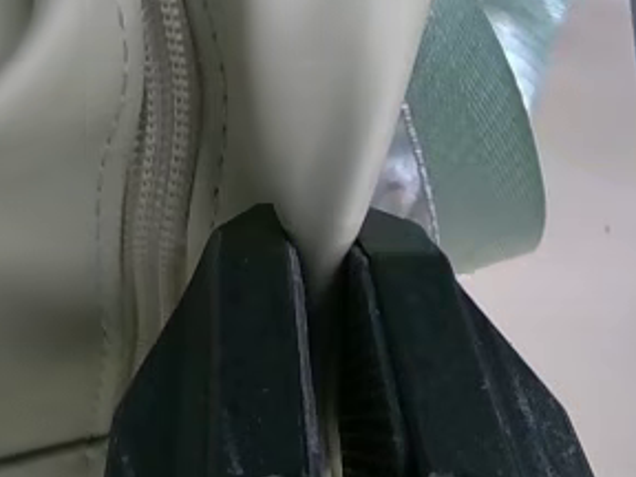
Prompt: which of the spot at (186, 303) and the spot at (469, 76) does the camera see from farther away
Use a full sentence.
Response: In terms of distance to the camera, between the spot at (186, 303) and the spot at (469, 76) the larger belongs to the spot at (469, 76).

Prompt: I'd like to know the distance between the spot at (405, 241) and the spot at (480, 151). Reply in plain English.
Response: Straight-line distance, the spot at (405, 241) to the spot at (480, 151): 52 mm.

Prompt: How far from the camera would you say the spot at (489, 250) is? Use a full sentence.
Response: From where the picture was taken, the spot at (489, 250) is about 146 mm away.

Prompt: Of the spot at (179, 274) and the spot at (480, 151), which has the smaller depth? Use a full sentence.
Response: Of the spot at (179, 274) and the spot at (480, 151), the one in front from the camera's view is the spot at (179, 274).

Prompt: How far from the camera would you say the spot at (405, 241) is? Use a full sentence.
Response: The estimated depth of the spot at (405, 241) from the camera is 84 mm.

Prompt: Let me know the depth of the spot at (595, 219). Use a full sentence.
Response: In this image, the depth of the spot at (595, 219) is roughly 274 mm.

